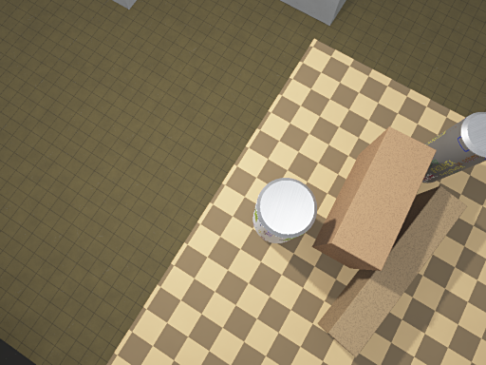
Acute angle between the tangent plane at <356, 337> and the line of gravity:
90°
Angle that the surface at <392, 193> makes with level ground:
0°
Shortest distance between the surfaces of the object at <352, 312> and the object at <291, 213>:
3.8 inches
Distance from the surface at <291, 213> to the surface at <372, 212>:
3.6 inches
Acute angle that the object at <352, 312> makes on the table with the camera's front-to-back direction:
41°
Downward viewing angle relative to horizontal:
77°
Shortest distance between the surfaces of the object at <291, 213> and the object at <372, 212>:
1.1 inches
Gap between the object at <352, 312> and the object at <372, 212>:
0.4 inches
